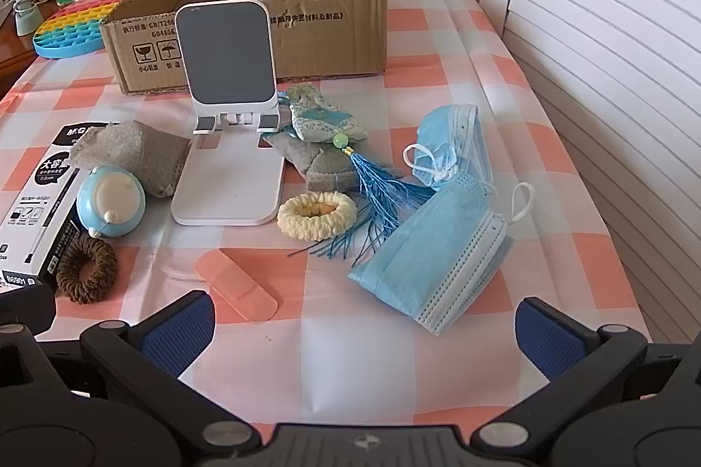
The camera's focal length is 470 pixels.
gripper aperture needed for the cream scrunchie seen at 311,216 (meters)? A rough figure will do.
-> 0.05 metres
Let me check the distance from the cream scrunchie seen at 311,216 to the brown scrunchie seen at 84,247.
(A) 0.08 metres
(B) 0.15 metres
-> B
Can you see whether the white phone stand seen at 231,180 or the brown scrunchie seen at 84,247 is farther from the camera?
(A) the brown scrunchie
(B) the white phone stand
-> B
